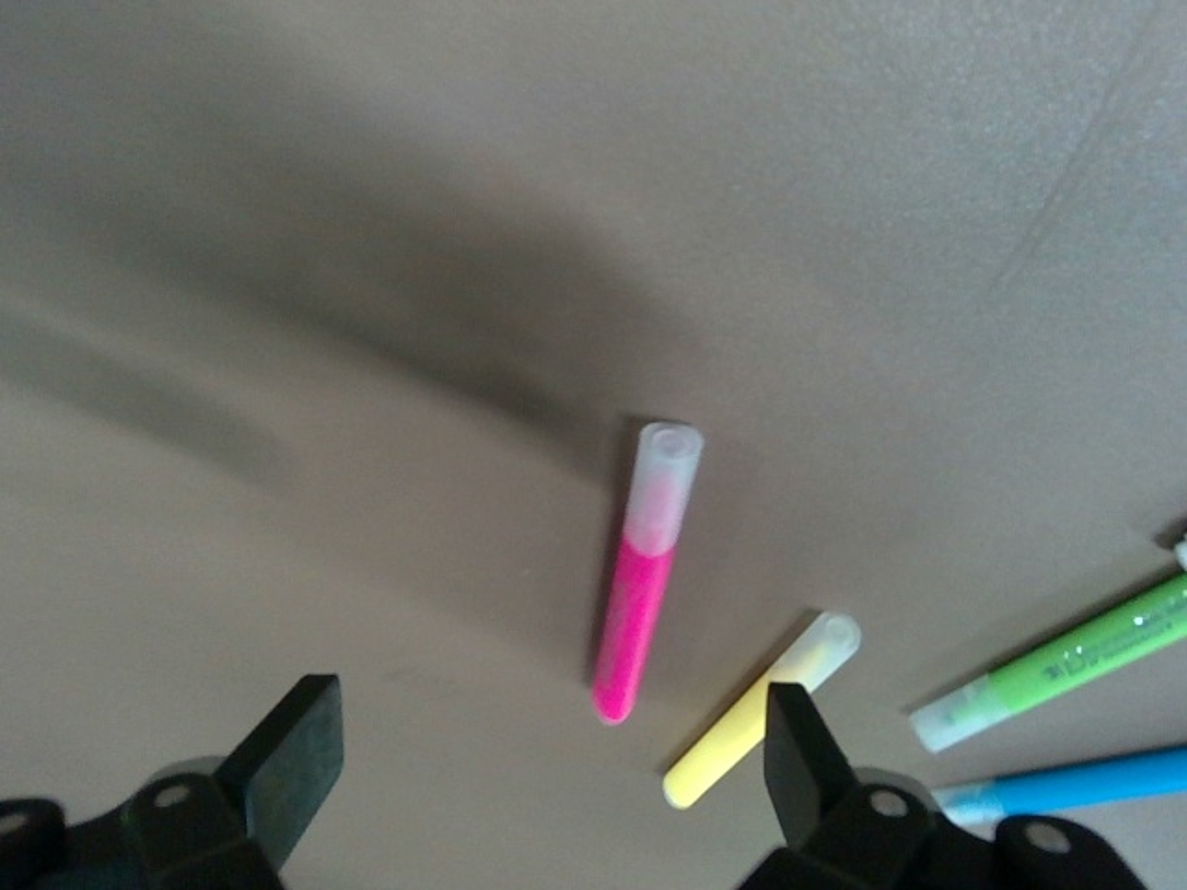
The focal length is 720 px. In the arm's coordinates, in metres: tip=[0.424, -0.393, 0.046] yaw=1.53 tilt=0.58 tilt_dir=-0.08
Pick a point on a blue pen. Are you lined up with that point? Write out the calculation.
Blue pen: pixel (1126, 777)
Going straight down, the gripper lands at: (565, 541)
Error right in the image ~ 0.230 m
Error up in the image ~ -0.148 m
Image right, in the arm's axes = (cos(yaw), sin(yaw)) = (cos(1.53), sin(1.53)) = (0.041, 0.999)
Image up, in the arm's axes = (-sin(yaw), cos(yaw)) = (-0.999, 0.041)
Move = error right * image right + error up * image up = 0.230 * (0.041, 0.999) + (-0.148) * (-0.999, 0.041) = (0.157, 0.224) m
Target = tip + move = (0.424, -0.393) + (0.157, 0.224) = (0.581, -0.169) m
Length of the move = sqrt(0.157**2 + 0.224**2) = 0.274 m
Lined up (within 0.02 m)? 0.274 >= 0.02, so no
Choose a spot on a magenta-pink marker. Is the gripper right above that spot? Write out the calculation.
Magenta-pink marker: pixel (670, 445)
Going straight down, the gripper lands at: (565, 541)
Error right in the image ~ 0.028 m
Error up in the image ~ 0.041 m
Image right, in the arm's axes = (cos(yaw), sin(yaw)) = (cos(1.53), sin(1.53)) = (0.041, 0.999)
Image up, in the arm's axes = (-sin(yaw), cos(yaw)) = (-0.999, 0.041)
Move = error right * image right + error up * image up = 0.028 * (0.041, 0.999) + 0.041 * (-0.999, 0.041) = (-0.040, 0.030) m
Target = tip + move = (0.424, -0.393) + (-0.040, 0.030) = (0.384, -0.363) m
Length of the move = sqrt((-0.040)**2 + 0.030**2) = 0.050 m
Lined up (within 0.02 m)? 0.050 >= 0.02, so no
